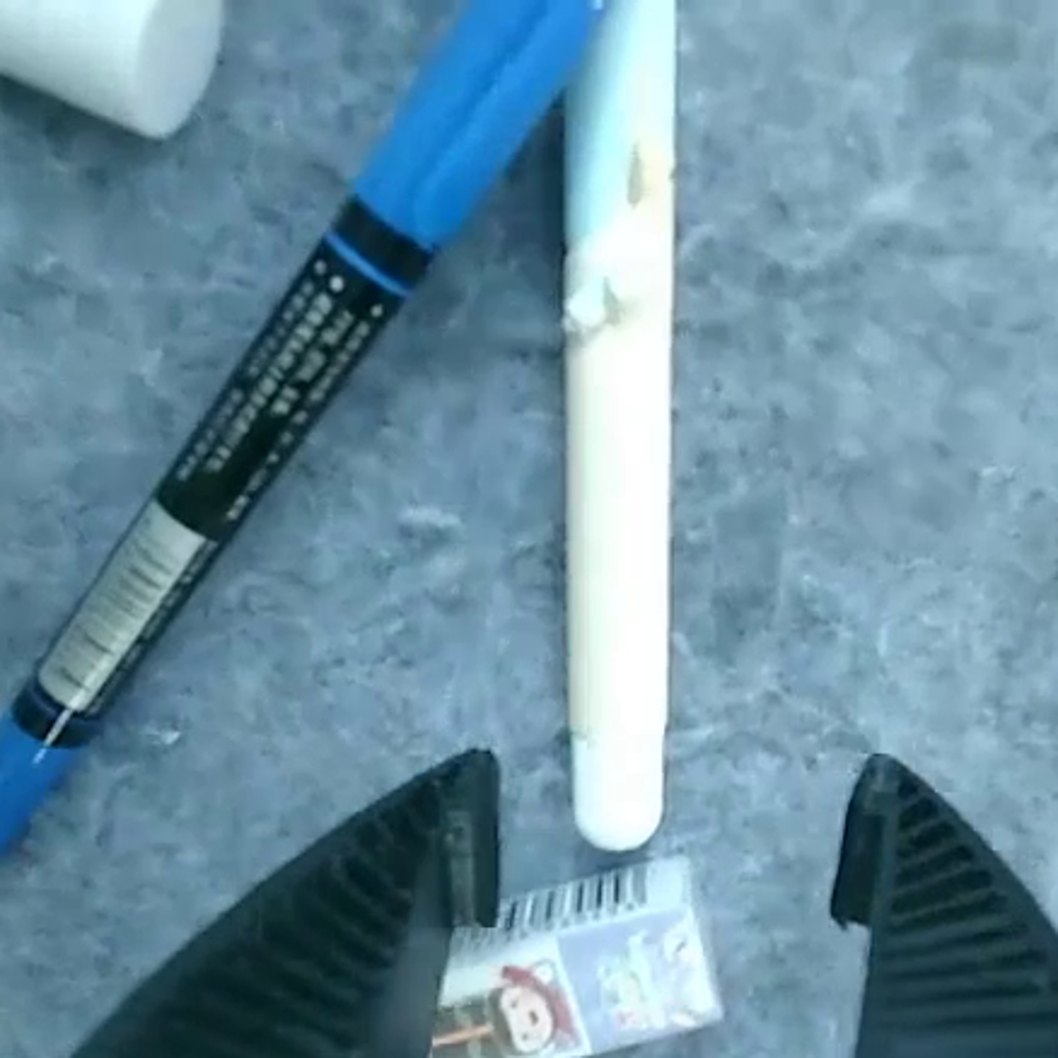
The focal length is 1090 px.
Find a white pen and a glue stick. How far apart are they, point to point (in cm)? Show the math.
White pen: pixel (621, 102), depth ≈ 11.9 cm
Glue stick: pixel (131, 61), depth ≈ 11.3 cm
Offset in the image plane ≈ 5.1 cm
Depth offset = 11.9 - 11.3 = 0.6 cm
Straight-line distance = √(offset in the image plane² + depth offset²) = √(5.1² + 0.6²) = 5.1 cm
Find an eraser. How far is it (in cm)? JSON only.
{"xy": [593, 965], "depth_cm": 13.0}
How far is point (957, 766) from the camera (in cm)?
13.8
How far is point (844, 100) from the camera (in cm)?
12.5
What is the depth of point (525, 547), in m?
0.136
